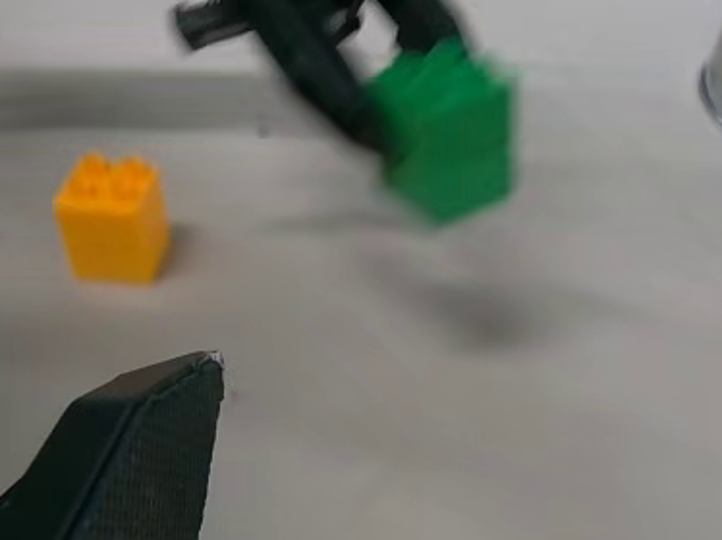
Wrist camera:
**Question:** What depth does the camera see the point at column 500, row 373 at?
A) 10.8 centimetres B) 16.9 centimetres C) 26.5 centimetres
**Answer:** C

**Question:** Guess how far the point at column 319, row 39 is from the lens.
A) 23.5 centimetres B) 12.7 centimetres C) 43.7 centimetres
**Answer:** A

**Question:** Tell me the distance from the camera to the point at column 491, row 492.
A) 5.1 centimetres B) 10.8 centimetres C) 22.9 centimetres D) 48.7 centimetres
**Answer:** C

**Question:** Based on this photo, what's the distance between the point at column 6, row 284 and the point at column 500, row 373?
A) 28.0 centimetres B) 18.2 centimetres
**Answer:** B

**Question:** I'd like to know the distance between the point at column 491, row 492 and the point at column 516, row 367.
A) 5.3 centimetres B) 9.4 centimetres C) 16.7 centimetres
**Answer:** A

